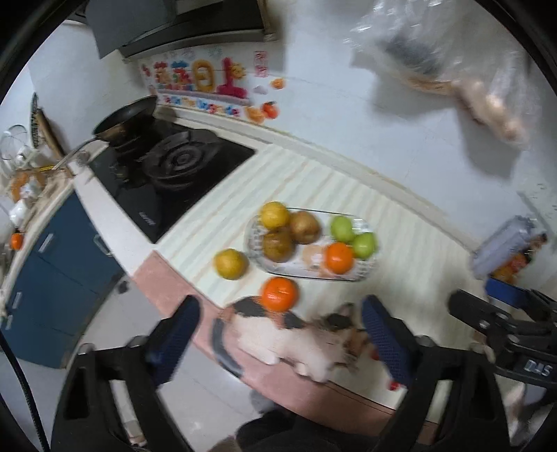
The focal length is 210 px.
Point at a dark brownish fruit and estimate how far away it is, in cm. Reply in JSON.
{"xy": [277, 243], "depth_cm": 38.1}
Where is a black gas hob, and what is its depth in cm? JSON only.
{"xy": [157, 173], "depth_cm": 52.6}
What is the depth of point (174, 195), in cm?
52.0
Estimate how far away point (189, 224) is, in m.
0.478
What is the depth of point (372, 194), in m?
0.541
